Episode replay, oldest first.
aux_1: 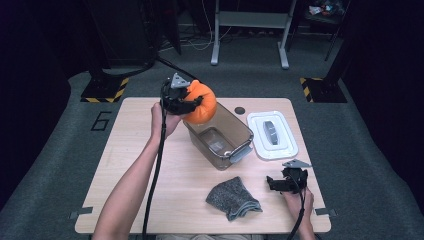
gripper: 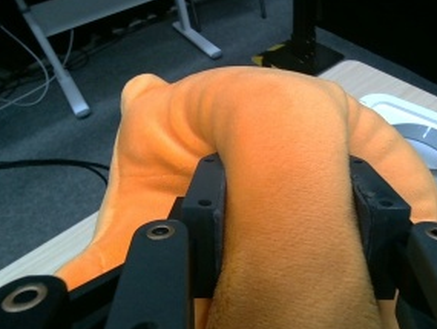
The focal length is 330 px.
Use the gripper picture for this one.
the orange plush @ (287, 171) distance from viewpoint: 0.09m
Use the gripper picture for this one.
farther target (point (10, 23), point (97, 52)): point (97, 52)
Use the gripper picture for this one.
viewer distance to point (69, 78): 1.85m
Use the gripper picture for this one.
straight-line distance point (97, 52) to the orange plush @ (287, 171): 2.24m
